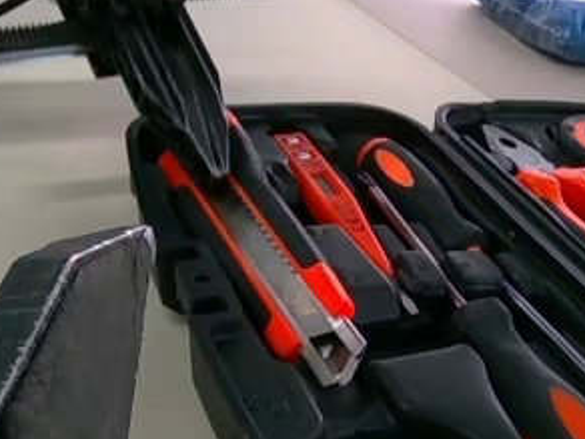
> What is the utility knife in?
The black tool case.
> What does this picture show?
A black gripper reaches over an open toolbox holding a utility knife, screwdrivers and other red, orange and black tools on a pale surface.
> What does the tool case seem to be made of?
The case seems to be made of black plastic.
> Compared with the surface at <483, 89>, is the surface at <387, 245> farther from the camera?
No
